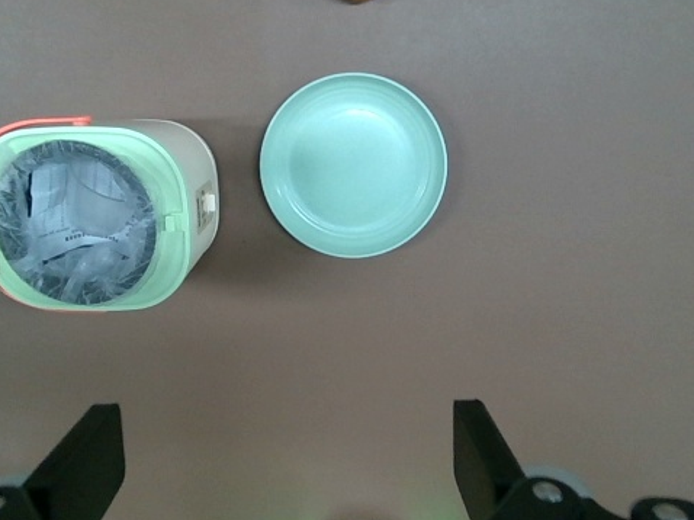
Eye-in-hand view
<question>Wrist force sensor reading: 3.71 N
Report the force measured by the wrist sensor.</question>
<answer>The wrist force sensor reads 3.71 N.</answer>
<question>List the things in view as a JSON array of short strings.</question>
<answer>["round plate", "lined bin-like container", "gripper fingers"]</answer>
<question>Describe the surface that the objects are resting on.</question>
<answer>The objects are on a plain, smooth, grey-brown surface.</answer>
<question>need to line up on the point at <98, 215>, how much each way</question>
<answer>Go 182 mm left and 4 mm up.</answer>
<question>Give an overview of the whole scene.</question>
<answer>A camera looks down on a plain grey-brown surface holding a round pale teal plate and, to its left, a white and mint-green container with a reddish handle. The container is lined with a clear plastic bag and has white, paper-like material inside. Two black gripper fingers reach in from the bottom of the view.</answer>
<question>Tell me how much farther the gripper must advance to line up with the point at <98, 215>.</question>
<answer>Around 306 mm forward.</answer>
